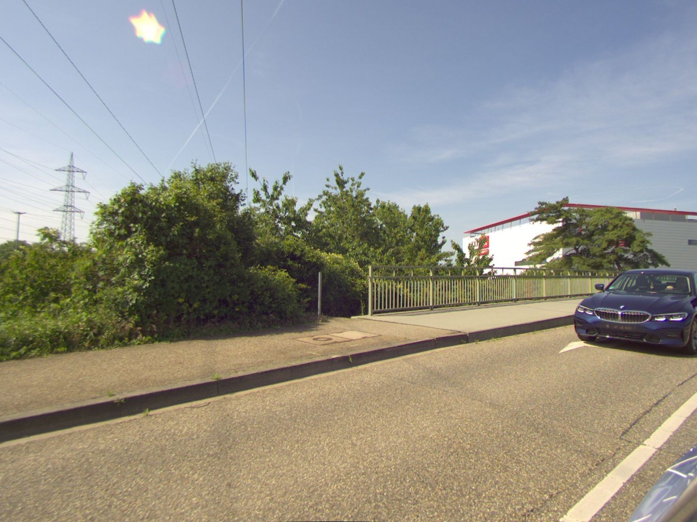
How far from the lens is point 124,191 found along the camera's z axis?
7435 millimetres

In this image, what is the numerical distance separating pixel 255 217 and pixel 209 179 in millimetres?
2887

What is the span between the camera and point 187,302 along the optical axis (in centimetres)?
780

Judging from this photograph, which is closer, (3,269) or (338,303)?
(3,269)

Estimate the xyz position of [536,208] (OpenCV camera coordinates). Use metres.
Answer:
(19.54, -5.34, 45.88)

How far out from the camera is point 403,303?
37.9ft

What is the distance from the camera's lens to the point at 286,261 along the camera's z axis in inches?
436

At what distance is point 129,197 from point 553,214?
4411cm

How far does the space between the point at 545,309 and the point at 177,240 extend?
32.9ft

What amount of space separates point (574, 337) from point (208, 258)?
7410 mm

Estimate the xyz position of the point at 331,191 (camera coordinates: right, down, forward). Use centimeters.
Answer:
(-94, -359, 2312)

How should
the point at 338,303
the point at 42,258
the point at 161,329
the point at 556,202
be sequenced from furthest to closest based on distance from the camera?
the point at 556,202
the point at 338,303
the point at 42,258
the point at 161,329

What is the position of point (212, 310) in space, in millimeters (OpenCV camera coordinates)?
(-2509, 875, 7907)

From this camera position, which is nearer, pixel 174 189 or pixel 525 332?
pixel 174 189

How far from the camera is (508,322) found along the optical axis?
31.3 feet

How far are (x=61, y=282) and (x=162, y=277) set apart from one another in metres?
2.44

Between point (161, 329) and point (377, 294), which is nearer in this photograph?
point (161, 329)

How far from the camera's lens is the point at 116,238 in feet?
25.6

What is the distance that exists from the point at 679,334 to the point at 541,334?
2315 mm

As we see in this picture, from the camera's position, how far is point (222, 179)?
1135 cm

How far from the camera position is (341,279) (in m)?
12.1

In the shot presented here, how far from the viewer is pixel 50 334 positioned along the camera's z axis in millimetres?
6134

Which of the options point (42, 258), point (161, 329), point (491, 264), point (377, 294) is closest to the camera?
point (161, 329)
